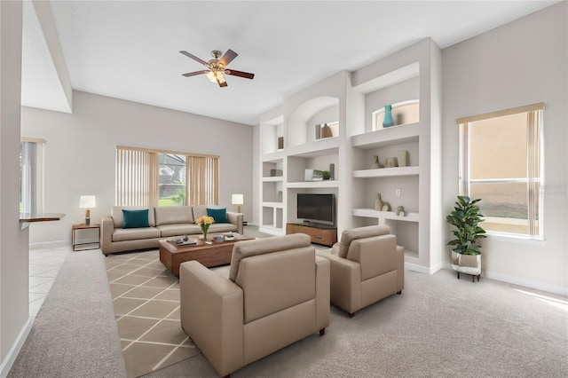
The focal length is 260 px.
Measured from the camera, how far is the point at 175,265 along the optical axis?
11.5ft

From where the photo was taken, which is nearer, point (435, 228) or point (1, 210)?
point (1, 210)

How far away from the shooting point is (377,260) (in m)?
2.64

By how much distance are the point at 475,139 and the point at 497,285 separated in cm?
206

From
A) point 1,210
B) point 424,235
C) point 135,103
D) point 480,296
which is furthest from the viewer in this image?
point 135,103

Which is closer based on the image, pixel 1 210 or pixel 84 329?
pixel 1 210

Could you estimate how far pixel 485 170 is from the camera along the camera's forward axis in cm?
376

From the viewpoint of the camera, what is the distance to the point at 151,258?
4461 millimetres

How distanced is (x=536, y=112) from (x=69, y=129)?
811 centimetres

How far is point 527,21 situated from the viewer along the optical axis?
3.32 meters

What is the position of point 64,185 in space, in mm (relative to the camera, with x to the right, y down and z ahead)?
(-4645, -84, 5445)

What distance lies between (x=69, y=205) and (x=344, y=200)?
5.76 m

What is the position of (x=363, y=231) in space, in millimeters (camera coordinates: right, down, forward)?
(826, 438, 2678)

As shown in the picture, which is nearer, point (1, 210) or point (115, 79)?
point (1, 210)

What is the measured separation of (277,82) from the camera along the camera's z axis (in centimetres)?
530

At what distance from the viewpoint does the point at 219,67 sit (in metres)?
3.84

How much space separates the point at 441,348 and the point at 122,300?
3.09 meters

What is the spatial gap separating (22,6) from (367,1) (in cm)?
336

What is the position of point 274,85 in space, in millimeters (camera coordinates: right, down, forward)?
(-198, -2201, 5480)

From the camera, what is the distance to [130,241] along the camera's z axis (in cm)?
478

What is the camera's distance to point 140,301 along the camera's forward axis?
110 inches

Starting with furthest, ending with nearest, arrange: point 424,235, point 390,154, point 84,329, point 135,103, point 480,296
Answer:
point 135,103, point 390,154, point 424,235, point 480,296, point 84,329

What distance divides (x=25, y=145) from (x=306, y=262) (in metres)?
6.34
